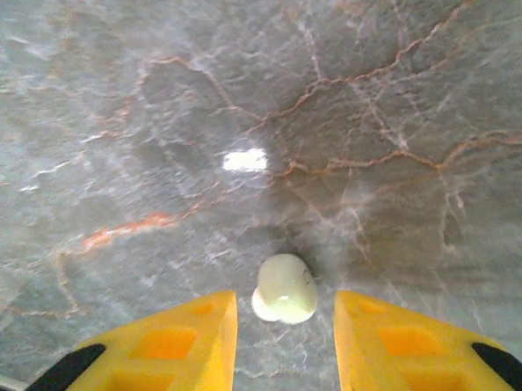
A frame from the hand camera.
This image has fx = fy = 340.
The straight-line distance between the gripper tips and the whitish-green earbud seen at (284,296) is 3 mm.
